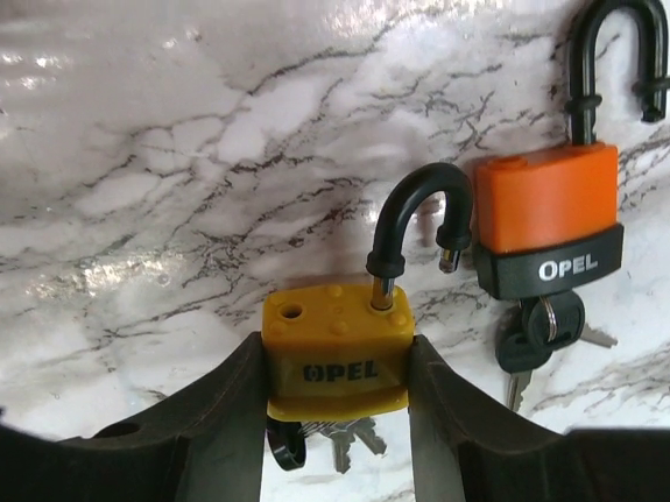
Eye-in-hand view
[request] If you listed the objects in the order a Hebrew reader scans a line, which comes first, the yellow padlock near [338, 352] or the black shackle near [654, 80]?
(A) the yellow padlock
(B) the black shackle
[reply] (B) the black shackle
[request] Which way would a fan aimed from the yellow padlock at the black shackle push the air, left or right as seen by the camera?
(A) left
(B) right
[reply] (B) right
